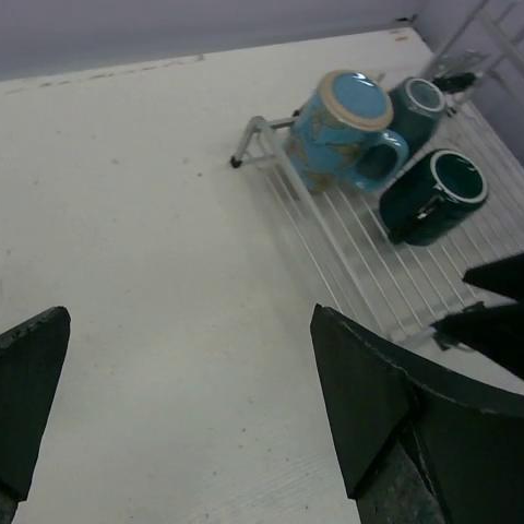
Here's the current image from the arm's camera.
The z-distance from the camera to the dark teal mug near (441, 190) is forty-five centimetres.
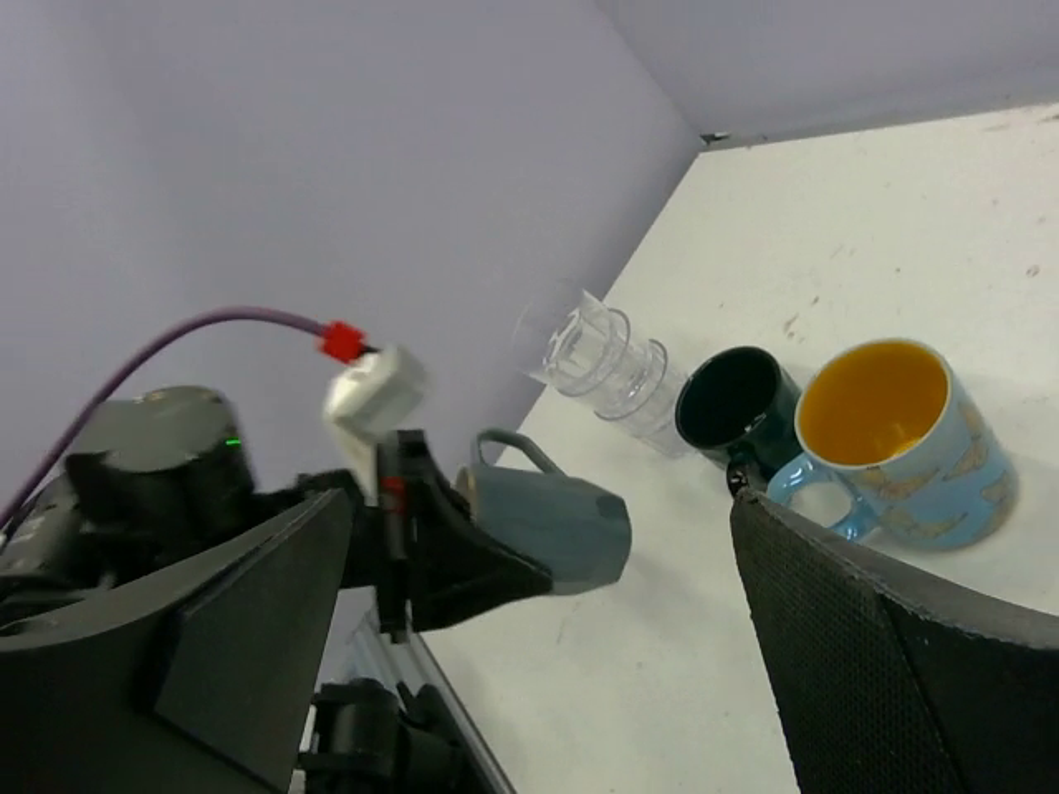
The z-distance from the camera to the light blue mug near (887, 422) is thirty-nine centimetres.
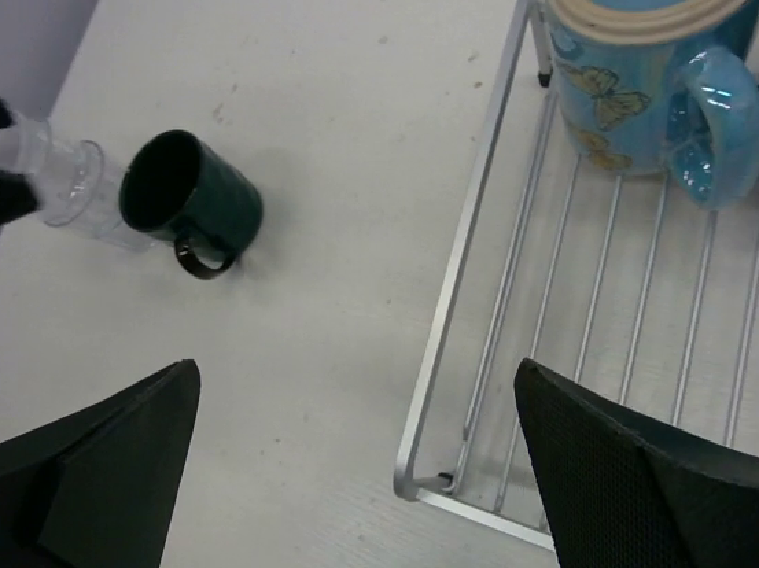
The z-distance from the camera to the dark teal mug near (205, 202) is forty-one centimetres.
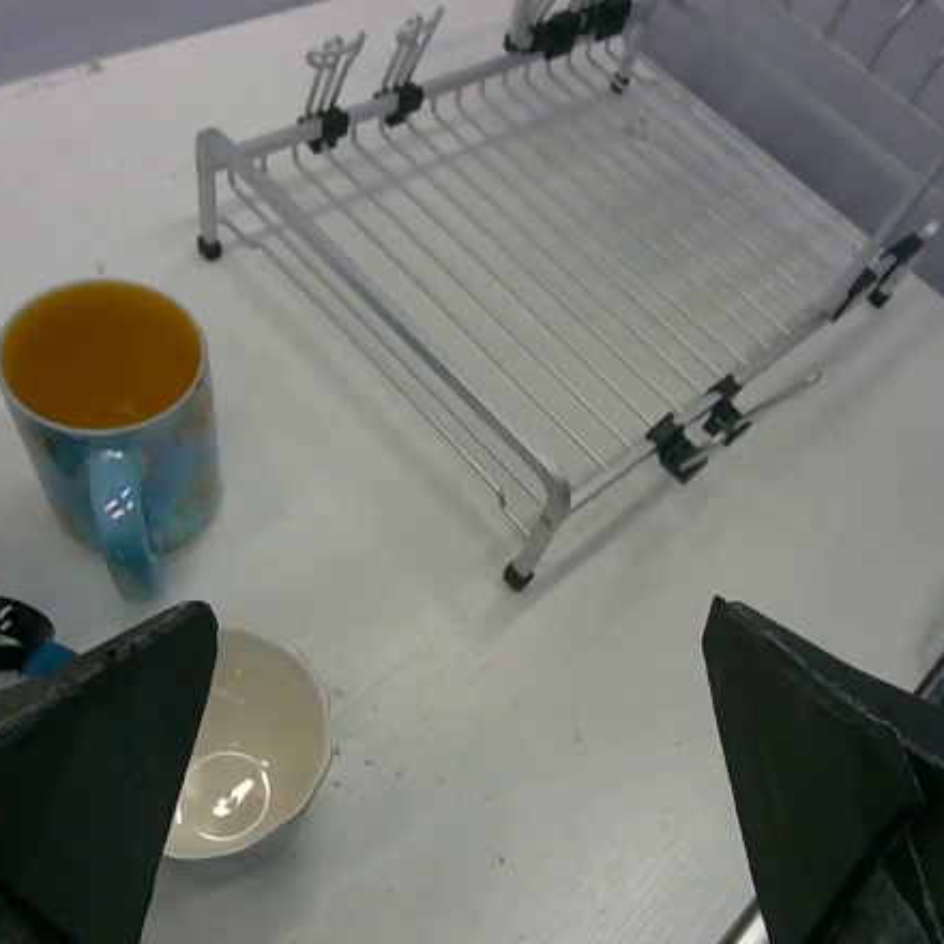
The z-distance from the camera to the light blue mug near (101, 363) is thirty-eight centimetres.
